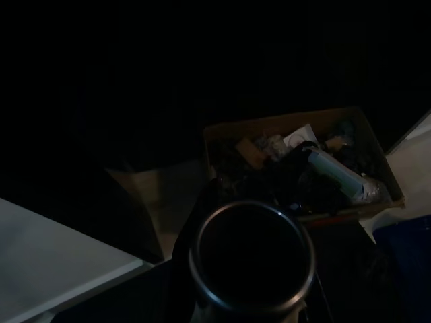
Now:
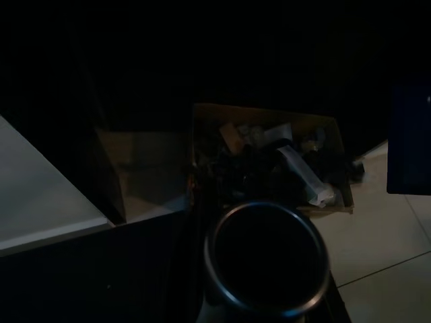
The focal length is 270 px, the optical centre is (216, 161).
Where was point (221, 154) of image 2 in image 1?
[243, 172]
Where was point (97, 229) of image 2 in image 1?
[137, 271]
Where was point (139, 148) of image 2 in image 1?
[164, 184]
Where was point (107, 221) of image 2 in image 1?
[143, 263]
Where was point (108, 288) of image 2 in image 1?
out of view
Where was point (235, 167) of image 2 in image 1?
[259, 182]
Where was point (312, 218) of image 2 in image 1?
[361, 219]
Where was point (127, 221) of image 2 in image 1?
[165, 259]
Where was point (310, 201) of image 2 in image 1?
[349, 202]
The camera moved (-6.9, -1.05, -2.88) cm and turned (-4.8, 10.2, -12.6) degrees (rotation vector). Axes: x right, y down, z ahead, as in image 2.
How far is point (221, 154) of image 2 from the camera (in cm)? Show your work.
Match in image 1: (243, 172)
Lens distortion: small
Corrected for the turn = (243, 172) rotated by (4.8, -10.2, 12.6) degrees = (195, 150)
Parallax in x = 195 - 221 = -26 px
Pixels from centre = 195 - 216 = -21 px
Depth = (focal length * move right - pixels from centre * move ahead) / parallax = (270 * (-6.9) - (-21) * (-2.88)) / (-26) = (-1863 - 60.48) / (-26) = -1923.48 / (-26) = 74.0 cm
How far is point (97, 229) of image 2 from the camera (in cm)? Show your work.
Match in image 1: (137, 271)
Lens distortion: small
Corrected for the turn = (137, 271) rotated by (4.8, -10.2, 12.6) degrees = (63, 227)
Parallax in x = 63 - 97 = -34 px
Pixels from centre = 63 - 216 = -153 px
Depth = (focal length * move right - pixels from centre * move ahead) / parallax = (270 * (-6.9) - (-153) * (-2.88)) / (-34) = (-1863 - 440.64) / (-34) = -2303.64 / (-34) = 67.8 cm
